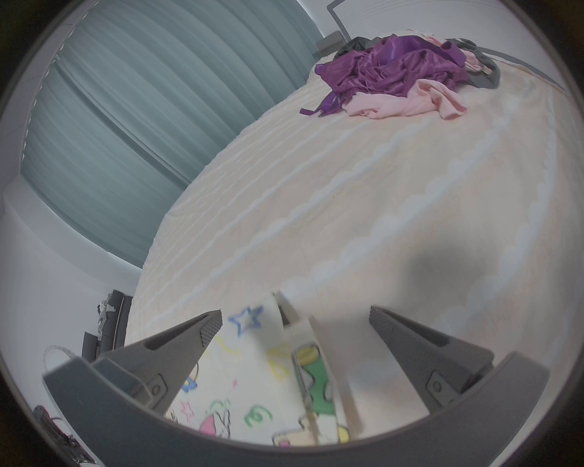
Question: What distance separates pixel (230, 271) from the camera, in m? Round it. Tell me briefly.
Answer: Looking through the camera, pixel (230, 271) is about 0.19 metres away.

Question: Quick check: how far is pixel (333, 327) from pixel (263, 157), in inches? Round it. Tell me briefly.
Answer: The straight-line distance between pixel (333, 327) and pixel (263, 157) is 14 inches.

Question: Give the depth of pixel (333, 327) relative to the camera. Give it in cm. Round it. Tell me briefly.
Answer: Looking through the camera, pixel (333, 327) is about 9 centimetres away.

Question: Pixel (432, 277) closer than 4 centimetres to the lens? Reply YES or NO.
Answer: NO.

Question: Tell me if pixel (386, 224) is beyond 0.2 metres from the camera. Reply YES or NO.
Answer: NO.

